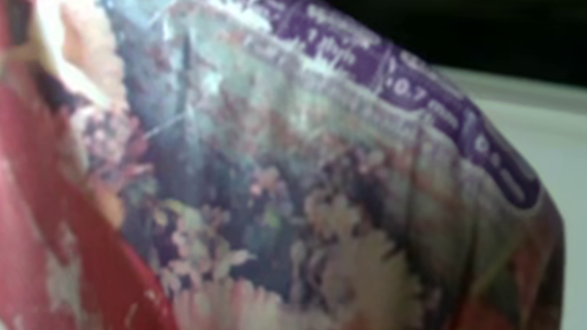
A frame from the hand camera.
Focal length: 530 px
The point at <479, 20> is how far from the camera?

Its depth is about 24.3 inches.

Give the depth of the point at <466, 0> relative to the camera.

24.2 inches, roughly.

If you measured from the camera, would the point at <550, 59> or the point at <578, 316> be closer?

The point at <578, 316> is closer.

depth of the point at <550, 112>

Maybe 17.6 inches.

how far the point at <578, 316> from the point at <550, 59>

Around 11.0 inches.

